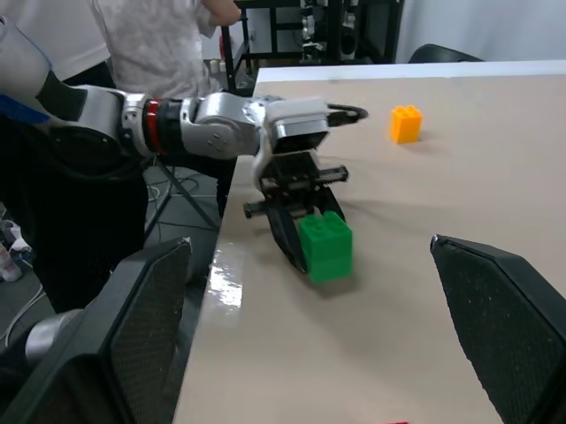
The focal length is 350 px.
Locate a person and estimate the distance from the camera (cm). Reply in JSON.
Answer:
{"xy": [150, 44], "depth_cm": 106.5}

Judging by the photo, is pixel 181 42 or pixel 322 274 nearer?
pixel 322 274

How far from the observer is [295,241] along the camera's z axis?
0.903ft

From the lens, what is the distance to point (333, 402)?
211mm

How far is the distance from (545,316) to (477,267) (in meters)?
0.020

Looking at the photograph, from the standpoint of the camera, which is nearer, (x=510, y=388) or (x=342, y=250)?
(x=510, y=388)

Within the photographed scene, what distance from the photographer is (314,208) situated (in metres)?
0.325

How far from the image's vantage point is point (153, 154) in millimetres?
357

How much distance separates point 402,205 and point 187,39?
3.439 ft

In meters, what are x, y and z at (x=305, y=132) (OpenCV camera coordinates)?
(0.017, -0.060, 0.262)

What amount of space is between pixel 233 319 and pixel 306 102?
174 millimetres

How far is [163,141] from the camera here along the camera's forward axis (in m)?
0.339

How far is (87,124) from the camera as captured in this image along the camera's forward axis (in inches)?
12.41

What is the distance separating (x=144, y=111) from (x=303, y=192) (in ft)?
0.566

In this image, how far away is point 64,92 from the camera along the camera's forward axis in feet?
1.006

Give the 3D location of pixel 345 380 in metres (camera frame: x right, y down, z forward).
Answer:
(0.039, 0.106, 0.221)

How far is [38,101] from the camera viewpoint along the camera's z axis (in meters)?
0.288

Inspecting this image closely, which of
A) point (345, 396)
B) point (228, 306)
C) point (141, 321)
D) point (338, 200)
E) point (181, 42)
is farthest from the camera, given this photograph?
point (181, 42)
